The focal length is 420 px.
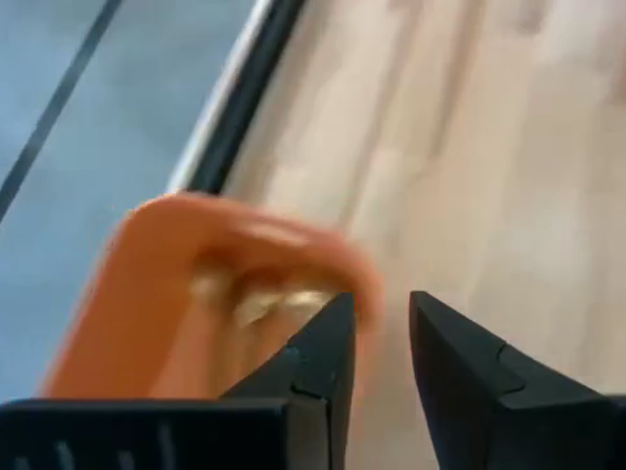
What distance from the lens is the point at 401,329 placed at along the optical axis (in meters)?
0.249

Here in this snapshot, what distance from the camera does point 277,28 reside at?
1.059ft

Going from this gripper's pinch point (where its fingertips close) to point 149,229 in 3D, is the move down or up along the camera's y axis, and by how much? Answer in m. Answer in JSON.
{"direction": "up", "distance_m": 0.023}

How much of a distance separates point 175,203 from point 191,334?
0.095m

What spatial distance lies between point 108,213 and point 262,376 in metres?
1.537

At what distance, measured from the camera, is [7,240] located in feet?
4.981

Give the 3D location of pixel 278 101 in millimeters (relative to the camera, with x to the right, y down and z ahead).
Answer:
(-25, -100, 318)

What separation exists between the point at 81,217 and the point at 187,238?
1.408 metres

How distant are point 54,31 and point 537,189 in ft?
6.762

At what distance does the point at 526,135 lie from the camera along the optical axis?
0.264 meters

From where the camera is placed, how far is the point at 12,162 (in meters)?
1.618

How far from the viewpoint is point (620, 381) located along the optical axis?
0.212 m

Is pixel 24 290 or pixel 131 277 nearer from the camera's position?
pixel 131 277

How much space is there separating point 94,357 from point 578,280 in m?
0.270

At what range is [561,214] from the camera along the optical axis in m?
0.244

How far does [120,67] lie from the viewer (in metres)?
1.616

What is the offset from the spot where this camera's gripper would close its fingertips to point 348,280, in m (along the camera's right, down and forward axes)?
(0.002, 0.005, 0.127)

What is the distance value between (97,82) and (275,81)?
62.01 inches

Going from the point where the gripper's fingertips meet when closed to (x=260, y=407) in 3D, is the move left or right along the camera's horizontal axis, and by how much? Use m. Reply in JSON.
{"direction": "left", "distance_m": 0.023}

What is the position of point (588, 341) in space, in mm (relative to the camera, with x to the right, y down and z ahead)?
(153, 59, 221)

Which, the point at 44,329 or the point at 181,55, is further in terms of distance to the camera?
the point at 181,55

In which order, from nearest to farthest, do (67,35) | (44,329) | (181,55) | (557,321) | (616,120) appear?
1. (557,321)
2. (616,120)
3. (44,329)
4. (181,55)
5. (67,35)

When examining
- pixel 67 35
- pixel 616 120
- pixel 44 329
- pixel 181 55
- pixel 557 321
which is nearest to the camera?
pixel 557 321

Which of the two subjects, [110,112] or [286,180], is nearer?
[286,180]

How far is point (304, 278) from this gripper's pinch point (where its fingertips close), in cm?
15.2

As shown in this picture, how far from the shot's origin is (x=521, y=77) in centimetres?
27.6

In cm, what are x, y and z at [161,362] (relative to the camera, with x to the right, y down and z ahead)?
(-9.5, 8.0, 27.3)
